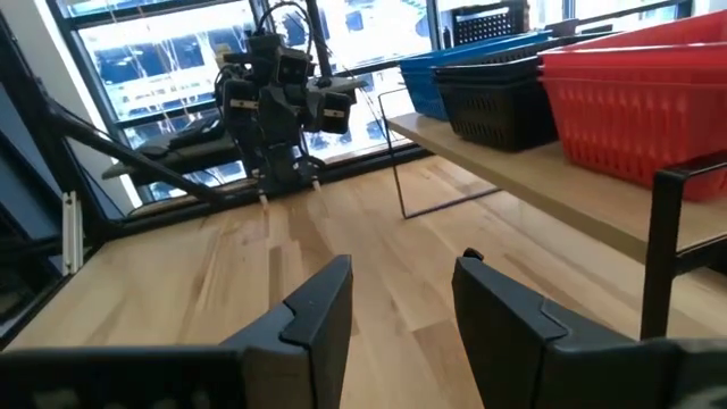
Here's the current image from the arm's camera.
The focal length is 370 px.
### camera to the point at column 593, row 335 distance pls
2.4 inches

### camera to the point at column 460, row 345 distance pls
12.3 inches

### camera to the point at column 328, row 200 distance pls
26.5 inches

